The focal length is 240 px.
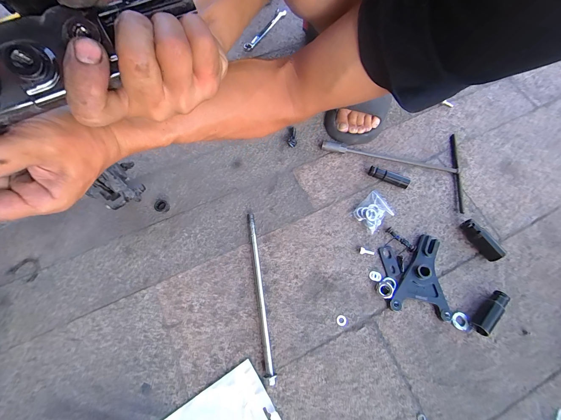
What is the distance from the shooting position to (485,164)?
497 mm

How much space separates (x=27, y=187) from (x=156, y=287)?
27.0 centimetres

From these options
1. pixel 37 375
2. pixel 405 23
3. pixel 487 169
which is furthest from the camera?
pixel 487 169

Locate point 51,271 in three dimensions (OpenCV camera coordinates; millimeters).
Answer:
(-381, 102, 403)

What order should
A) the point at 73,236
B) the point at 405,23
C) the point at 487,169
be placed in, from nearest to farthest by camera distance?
the point at 405,23
the point at 73,236
the point at 487,169

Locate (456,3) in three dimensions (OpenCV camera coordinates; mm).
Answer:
(123, -144, 169)

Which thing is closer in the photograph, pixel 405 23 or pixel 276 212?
pixel 405 23

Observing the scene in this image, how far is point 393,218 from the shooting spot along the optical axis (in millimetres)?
457

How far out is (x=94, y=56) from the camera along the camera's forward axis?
135 mm

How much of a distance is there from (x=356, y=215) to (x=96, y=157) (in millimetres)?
391

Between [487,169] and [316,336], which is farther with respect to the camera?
[487,169]

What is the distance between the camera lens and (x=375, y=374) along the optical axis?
1.234 feet

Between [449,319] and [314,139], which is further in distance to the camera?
[314,139]

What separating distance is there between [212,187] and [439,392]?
19.89 inches

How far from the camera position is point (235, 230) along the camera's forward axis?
442 millimetres

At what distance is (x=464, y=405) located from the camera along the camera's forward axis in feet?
1.219

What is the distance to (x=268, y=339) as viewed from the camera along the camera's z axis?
0.377m

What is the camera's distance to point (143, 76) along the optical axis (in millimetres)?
146

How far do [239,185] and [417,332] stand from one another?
1.315 feet

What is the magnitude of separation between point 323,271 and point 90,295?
0.385 metres

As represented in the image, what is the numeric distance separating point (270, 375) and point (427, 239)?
0.351 m

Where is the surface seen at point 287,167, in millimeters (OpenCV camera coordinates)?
(13, -87, 488)

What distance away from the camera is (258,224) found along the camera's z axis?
1.467ft
